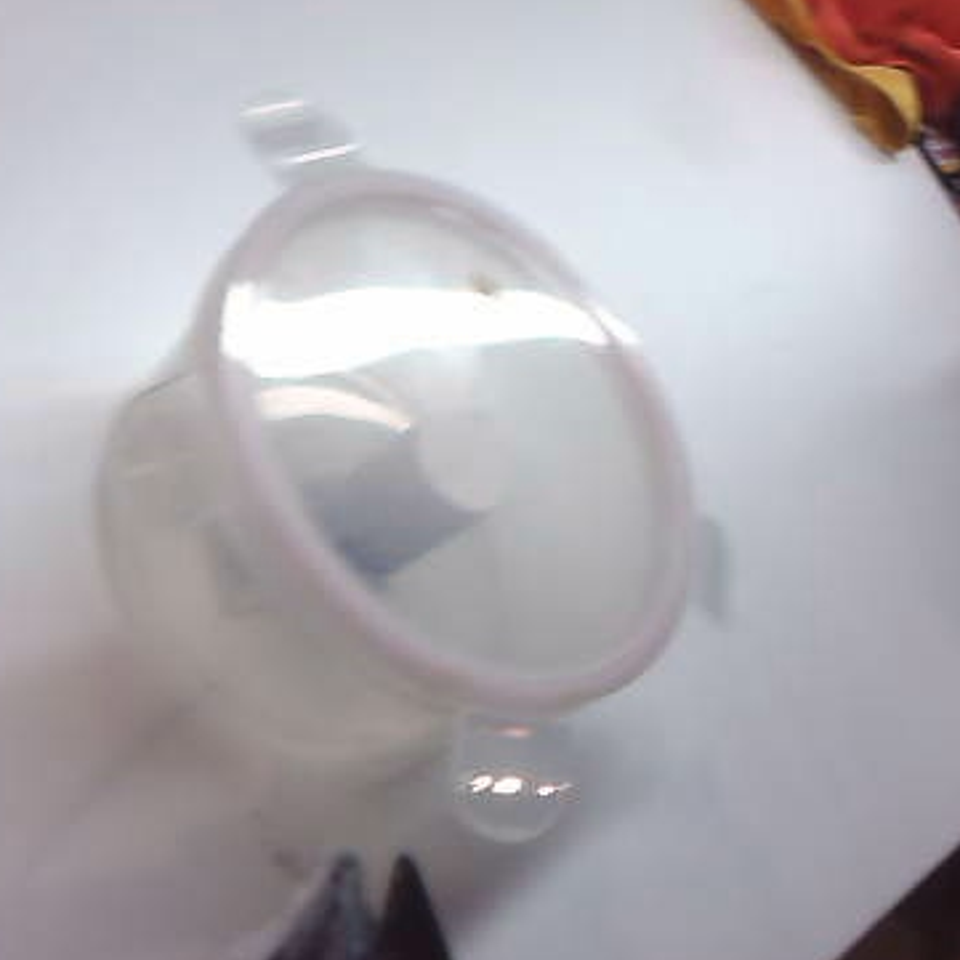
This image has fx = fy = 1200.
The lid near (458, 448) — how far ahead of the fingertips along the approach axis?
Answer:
roughly 22 cm
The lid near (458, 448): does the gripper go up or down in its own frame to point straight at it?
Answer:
down
